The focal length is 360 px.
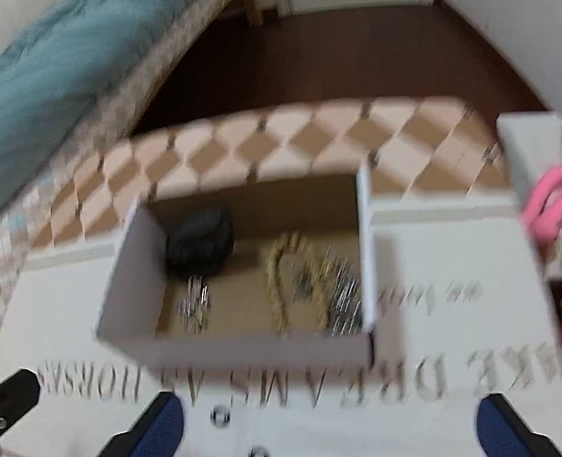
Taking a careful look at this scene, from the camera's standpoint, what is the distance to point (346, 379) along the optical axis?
222mm

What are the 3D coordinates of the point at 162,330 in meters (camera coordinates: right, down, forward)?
(-0.098, 0.079, 0.278)

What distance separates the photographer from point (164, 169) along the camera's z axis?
41.8 centimetres

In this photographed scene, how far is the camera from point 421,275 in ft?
0.84

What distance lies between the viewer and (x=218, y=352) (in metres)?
0.21

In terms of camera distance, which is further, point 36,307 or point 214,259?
point 36,307

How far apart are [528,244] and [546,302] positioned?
2.18 inches

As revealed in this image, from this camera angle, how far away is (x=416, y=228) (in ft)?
0.94

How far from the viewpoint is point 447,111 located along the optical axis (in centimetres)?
37.6

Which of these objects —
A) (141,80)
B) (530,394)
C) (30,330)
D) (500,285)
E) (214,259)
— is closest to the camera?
(530,394)

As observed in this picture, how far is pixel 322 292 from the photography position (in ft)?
0.86

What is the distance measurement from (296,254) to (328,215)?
0.04 meters

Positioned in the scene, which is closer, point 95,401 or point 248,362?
point 248,362

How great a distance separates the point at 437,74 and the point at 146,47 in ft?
3.46

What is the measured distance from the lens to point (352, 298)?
25.5 centimetres

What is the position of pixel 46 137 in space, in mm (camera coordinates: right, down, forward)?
(-376, -161, 484)

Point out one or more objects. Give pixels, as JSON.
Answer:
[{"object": "shallow white cardboard box", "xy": [238, 328]}, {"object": "thick golden rope-like chain", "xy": [280, 276]}, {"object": "light blue blanket", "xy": [38, 86]}]

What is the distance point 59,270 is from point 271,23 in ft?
6.61
